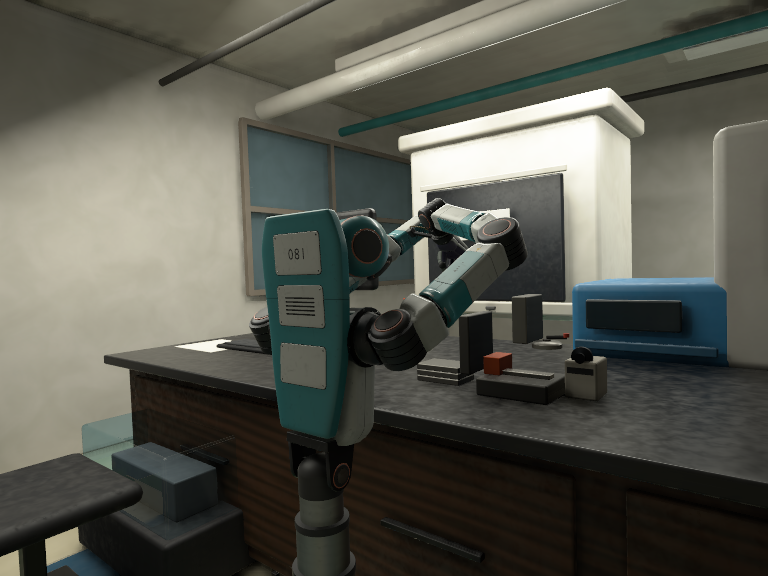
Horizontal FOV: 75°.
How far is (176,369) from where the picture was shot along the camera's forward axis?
2269 millimetres

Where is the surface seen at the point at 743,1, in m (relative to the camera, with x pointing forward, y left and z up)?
(3.722, -2.693, 2.146)

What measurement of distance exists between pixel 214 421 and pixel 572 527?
1.582 meters

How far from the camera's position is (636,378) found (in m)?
1.797

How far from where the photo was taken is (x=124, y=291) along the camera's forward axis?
3.882 m

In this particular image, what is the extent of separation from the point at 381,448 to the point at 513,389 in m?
0.469

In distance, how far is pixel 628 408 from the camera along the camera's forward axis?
4.722 ft

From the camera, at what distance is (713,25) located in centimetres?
342.2

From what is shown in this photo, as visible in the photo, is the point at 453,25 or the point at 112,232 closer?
the point at 453,25

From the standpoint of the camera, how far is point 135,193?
3.949 metres

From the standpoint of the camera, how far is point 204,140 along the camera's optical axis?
442.3cm

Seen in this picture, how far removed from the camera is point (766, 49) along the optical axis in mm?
4608

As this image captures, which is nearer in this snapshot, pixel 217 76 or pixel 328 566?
pixel 328 566

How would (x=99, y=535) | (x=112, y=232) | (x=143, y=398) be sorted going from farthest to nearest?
(x=112, y=232), (x=143, y=398), (x=99, y=535)

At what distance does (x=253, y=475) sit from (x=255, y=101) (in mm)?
3873

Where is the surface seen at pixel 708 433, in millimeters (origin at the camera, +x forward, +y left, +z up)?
(1214, -793, -356)

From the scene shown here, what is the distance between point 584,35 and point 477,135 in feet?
4.213

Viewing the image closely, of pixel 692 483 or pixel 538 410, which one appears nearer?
pixel 692 483

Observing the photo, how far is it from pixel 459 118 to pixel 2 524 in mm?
6124

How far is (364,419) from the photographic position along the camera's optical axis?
3.477 feet

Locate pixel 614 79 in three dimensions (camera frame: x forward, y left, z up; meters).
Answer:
(5.245, -2.433, 2.201)

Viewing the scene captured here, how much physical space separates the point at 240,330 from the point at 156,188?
57.73 inches

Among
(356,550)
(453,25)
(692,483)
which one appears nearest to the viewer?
(692,483)
